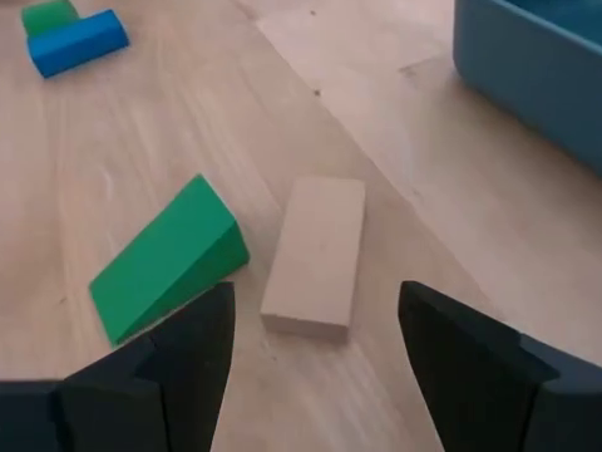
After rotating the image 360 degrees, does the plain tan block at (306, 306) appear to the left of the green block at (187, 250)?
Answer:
No
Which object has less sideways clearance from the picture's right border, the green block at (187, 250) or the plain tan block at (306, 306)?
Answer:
The plain tan block
